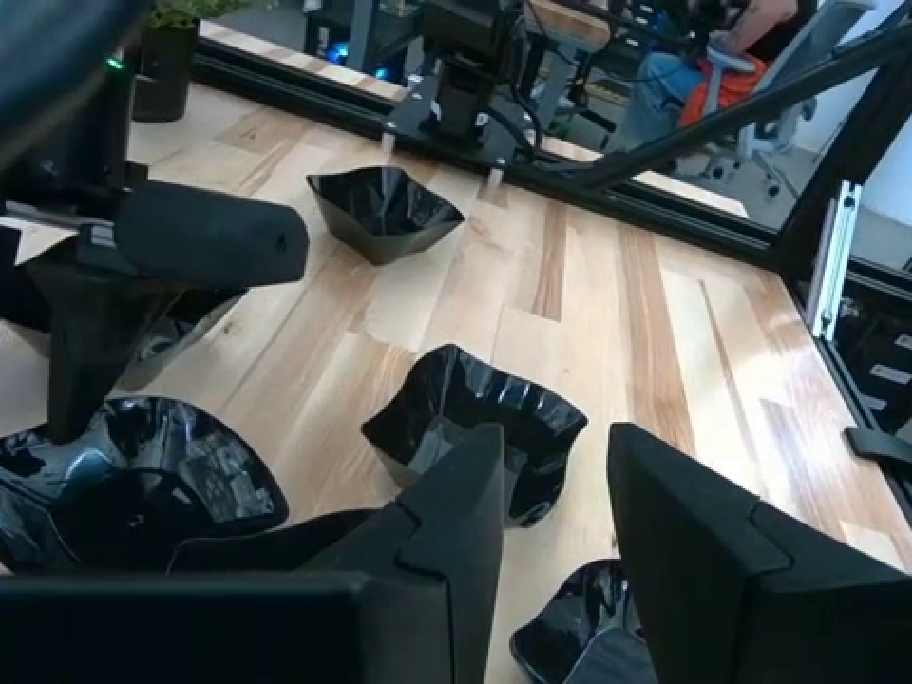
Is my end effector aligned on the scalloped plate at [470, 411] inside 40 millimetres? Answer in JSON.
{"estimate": false}
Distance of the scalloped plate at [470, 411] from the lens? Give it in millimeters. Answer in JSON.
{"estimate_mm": 318}
